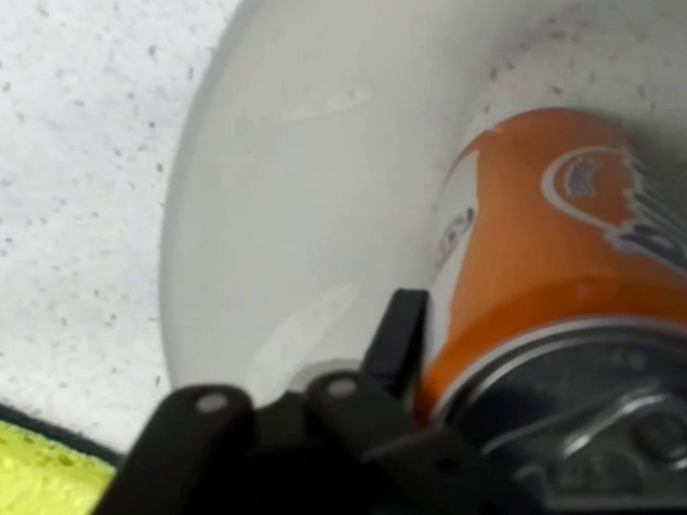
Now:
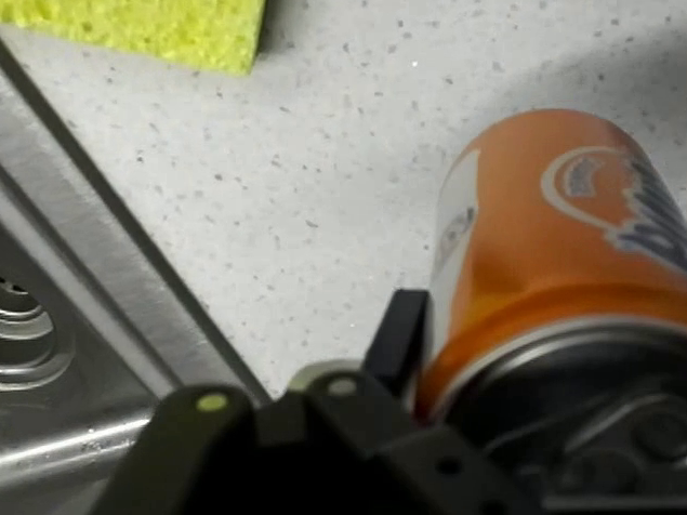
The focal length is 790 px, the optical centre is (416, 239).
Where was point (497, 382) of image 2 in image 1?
moved
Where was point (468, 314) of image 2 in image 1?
moved
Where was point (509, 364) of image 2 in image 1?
moved
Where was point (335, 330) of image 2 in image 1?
out of view
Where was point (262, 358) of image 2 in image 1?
out of view
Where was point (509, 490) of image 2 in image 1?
on the gripper
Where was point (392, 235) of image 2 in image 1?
out of view
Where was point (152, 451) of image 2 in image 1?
on the gripper
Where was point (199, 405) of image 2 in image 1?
on the gripper
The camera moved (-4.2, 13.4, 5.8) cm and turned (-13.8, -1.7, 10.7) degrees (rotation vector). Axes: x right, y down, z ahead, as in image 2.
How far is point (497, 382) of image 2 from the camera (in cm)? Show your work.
Match in image 1: it moved, so can't triangulate
Depth ≈ 12.3 cm
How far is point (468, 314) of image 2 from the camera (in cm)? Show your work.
Match in image 1: it moved, so can't triangulate
Depth ≈ 13.1 cm
